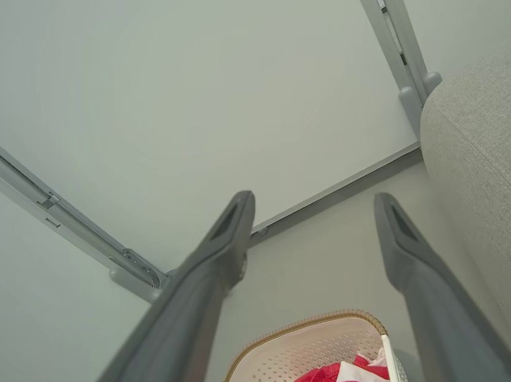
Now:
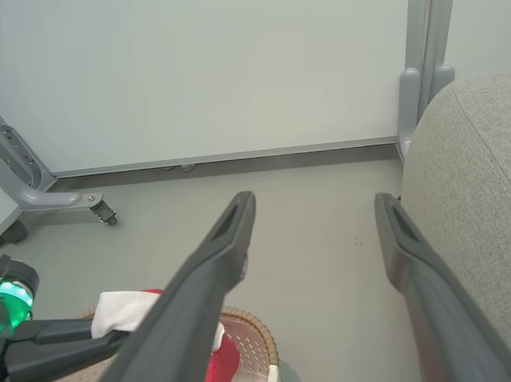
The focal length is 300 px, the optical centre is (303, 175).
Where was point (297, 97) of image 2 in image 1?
[326, 144]
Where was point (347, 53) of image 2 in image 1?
[350, 98]
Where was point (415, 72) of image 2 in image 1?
[409, 89]
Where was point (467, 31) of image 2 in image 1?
[435, 43]
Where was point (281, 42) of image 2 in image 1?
[299, 111]
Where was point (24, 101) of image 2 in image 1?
[133, 226]
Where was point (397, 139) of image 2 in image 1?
[418, 144]
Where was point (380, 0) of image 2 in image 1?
[358, 52]
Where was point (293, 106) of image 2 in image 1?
[326, 152]
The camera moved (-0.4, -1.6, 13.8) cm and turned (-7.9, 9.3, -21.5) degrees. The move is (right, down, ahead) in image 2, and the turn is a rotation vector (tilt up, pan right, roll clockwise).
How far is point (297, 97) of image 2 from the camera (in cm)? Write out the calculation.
In image 1: (326, 144)
Lens distortion: small
With the camera's turn undone = (326, 144) rotated by (7.9, -9.3, 21.5) degrees = (296, 104)
Disparity in y = 104 - 97 = 7 px, too small to triangulate
Depth by eye ≈ 65.0 cm
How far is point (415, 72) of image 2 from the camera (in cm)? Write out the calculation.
In image 1: (409, 89)
Lens distortion: small
With the camera's turn undone = (409, 89) rotated by (7.9, -9.3, 21.5) degrees = (392, 85)
Disparity in x = 392 - 415 = -23 px
Pixels from centre = 392 - 303 = 89 px
Depth = (focal length × move right - pixels from centre × move ahead) / disparity = (300 × (-0.4) - 89 × 13.8) / (-23) = (-120 - 1228.2) / (-23) = -1348.2 / (-23) = 58.6 cm
